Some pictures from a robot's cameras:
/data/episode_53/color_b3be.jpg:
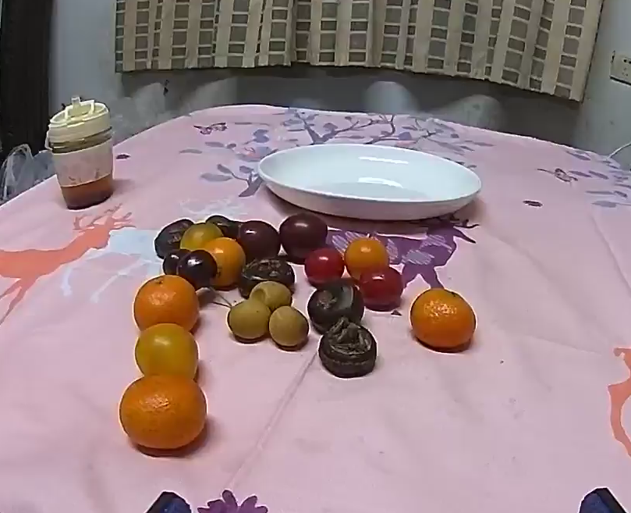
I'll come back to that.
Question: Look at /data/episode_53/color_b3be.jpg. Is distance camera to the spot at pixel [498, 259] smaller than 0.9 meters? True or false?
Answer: True

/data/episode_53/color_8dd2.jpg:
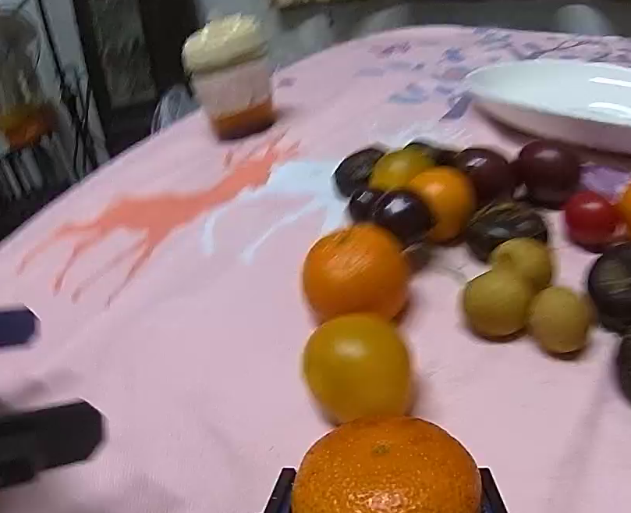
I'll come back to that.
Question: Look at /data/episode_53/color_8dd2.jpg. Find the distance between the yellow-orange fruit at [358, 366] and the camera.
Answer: 0.146 meters

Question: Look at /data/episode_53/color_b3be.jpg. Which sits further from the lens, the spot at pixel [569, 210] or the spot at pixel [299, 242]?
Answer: The spot at pixel [569, 210]

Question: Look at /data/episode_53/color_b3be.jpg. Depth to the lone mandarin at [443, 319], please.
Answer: 0.290 meters

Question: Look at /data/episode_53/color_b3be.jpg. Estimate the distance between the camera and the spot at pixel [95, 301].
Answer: 0.354 meters

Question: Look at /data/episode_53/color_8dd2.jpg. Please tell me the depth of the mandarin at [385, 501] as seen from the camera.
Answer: 0.091 meters

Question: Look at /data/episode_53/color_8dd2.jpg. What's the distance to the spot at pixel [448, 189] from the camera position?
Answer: 0.231 meters

